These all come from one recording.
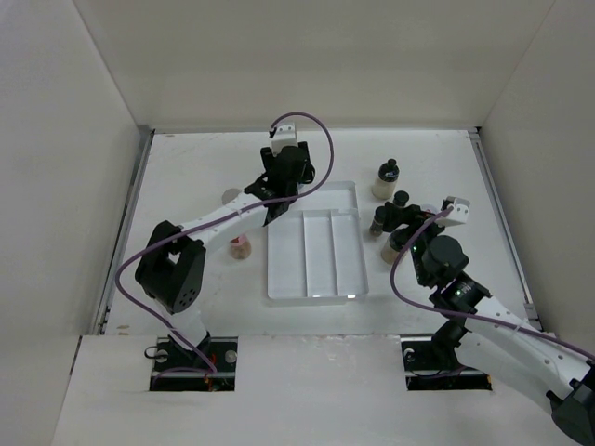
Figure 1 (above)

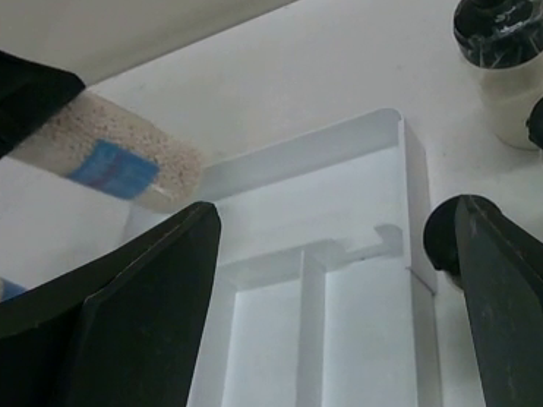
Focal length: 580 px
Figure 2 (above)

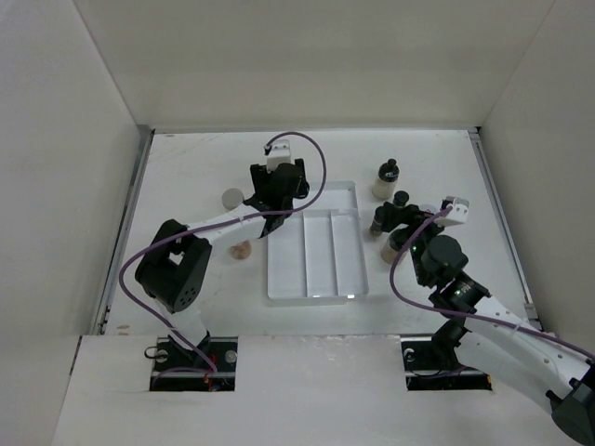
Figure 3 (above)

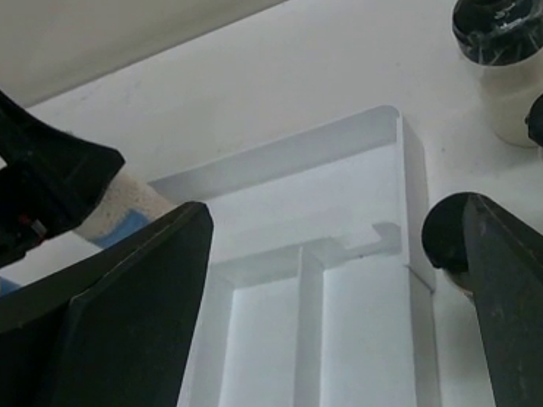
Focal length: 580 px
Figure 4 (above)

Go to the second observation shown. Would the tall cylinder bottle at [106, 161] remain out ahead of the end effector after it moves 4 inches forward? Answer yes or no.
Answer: yes
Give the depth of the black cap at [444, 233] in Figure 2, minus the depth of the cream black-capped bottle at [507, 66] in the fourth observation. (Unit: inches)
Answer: -2.6
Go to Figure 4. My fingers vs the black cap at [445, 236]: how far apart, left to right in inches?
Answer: 1.9 right
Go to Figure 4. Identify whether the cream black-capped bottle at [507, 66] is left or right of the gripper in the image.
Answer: right
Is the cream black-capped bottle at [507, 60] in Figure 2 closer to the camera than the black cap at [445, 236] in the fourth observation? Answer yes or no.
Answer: no
